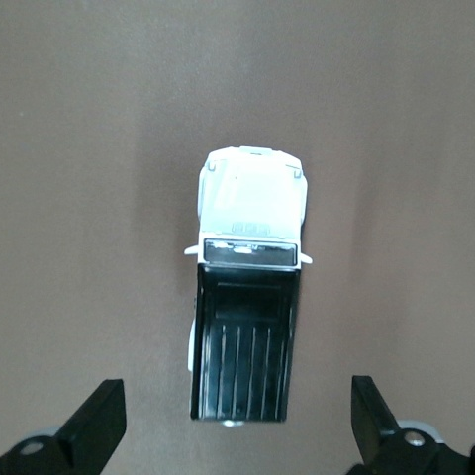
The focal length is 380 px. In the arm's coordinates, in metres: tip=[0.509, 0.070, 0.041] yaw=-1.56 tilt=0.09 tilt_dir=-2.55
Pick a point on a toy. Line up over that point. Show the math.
Toy: at (245, 332)
Going straight down, the gripper lands at: (240, 382)
Gap right in the image ≈ 0.003 m
Gap up in the image ≈ 0.023 m
Image right, in the arm's axes = (cos(yaw), sin(yaw)) = (cos(-1.56), sin(-1.56)) = (0.011, -1.000)
Image up, in the arm's axes = (-sin(yaw), cos(yaw)) = (1.000, 0.011)
Move = gap right · image right + gap up · image up = 0.003 · (0.011, -1.000) + 0.023 · (1.000, 0.011) = (0.023, -0.003) m
Target = tip + move = (0.509, 0.070) + (0.023, -0.003) = (0.532, 0.067) m
Length of the move = √(0.023² + (-0.003)²) = 0.023 m
Already lined up (within 0.02 m)? 0.023 ≥ 0.02, so no
